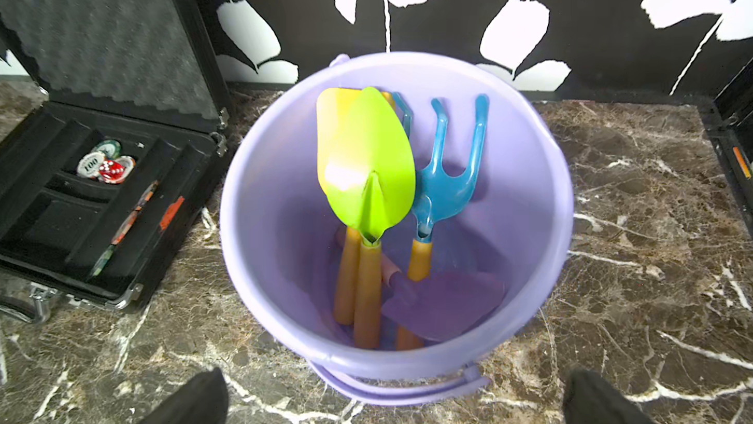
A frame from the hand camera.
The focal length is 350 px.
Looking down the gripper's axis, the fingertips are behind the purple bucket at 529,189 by 15 centimeters.
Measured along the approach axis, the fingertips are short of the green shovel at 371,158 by 18 centimeters.
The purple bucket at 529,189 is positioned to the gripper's right.
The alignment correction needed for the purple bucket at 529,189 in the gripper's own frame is 9 centimeters right and 2 centimeters down.
